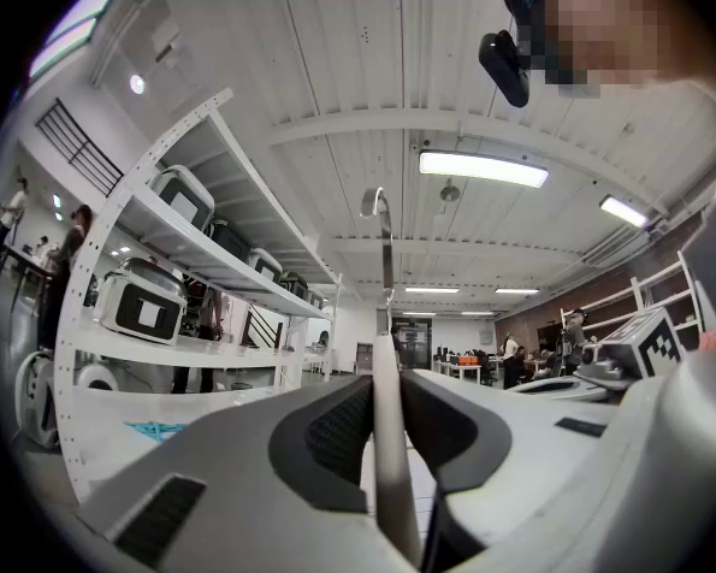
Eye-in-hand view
Which is closer to where the photo was taken from, the point at (532, 270) or the point at (242, 285)? -> The point at (242, 285).
How far does the point at (465, 188) lie from the point of view of this shot? Roughly is fine. -> About 160 cm.
Tell me the distance from the camera to the point at (254, 141). Roughly is fine. -> About 120 cm.
I need the actual distance from the point at (242, 285) to the point at (427, 353), not the on-screen one. Roughly is fine. -> About 426 cm.
Which is closer to where the photo was taken from, the point at (427, 353) or the point at (282, 297)? -> The point at (282, 297).
